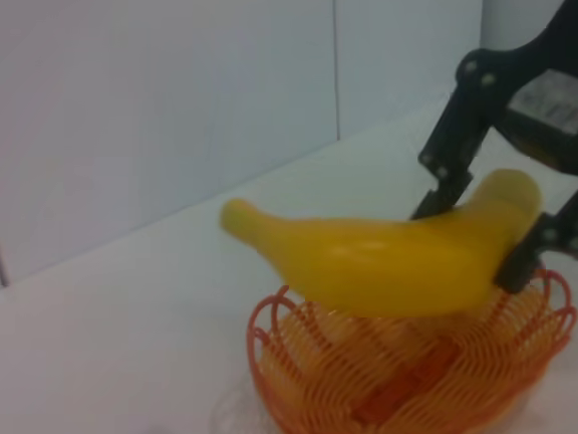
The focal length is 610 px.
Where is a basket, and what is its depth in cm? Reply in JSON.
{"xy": [342, 380], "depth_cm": 30.8}
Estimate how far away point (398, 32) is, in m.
0.733
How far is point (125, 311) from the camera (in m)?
0.394
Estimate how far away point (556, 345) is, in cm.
28.6
